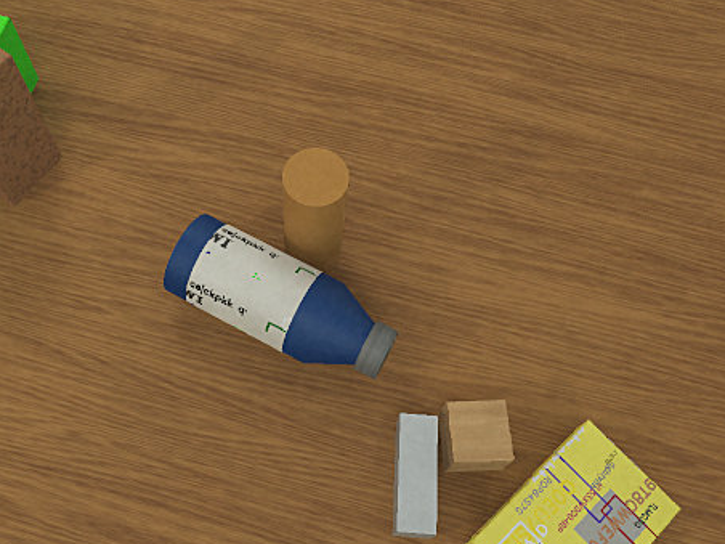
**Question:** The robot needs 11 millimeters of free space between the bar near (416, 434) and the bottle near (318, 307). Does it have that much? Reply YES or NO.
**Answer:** YES

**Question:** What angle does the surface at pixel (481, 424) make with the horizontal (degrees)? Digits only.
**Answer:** 0

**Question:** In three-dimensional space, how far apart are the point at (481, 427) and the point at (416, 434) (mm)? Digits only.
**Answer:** 35

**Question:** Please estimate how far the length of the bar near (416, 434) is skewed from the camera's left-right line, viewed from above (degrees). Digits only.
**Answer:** 87

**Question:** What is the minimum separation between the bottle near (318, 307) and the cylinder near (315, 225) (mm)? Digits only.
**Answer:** 6

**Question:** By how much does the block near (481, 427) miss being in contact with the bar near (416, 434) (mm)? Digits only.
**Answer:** 4

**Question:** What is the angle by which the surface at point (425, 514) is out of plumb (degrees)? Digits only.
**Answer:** 90

